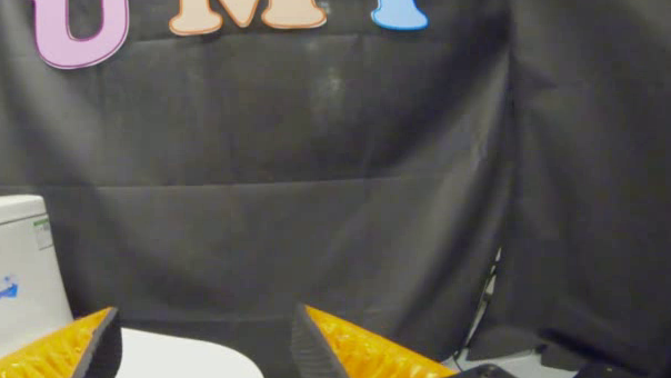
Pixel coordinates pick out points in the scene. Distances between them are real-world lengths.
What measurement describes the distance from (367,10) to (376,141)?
33.9 cm

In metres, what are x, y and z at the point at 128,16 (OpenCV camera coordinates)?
(-0.399, -0.419, 0.582)

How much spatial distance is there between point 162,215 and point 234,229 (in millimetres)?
155

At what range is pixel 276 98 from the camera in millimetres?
709

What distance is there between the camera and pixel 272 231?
75.7 cm

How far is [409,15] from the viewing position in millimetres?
767

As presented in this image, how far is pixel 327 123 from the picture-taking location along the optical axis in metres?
0.751

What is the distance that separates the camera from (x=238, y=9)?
64.2 cm

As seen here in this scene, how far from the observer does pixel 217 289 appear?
0.739m

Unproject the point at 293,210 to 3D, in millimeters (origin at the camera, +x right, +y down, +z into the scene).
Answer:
(-87, 52, 764)

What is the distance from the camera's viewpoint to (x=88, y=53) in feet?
1.878

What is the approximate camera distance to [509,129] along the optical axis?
0.916 m

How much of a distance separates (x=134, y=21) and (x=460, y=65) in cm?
76.7

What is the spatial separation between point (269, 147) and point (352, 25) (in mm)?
363

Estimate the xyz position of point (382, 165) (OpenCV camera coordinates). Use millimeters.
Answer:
(108, -59, 812)

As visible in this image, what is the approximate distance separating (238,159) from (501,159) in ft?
2.259

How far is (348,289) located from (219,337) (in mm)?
326

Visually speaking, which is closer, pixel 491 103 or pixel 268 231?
pixel 268 231

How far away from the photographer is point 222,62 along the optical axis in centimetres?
66.3

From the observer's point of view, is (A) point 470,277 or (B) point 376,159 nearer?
(B) point 376,159

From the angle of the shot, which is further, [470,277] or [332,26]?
[470,277]
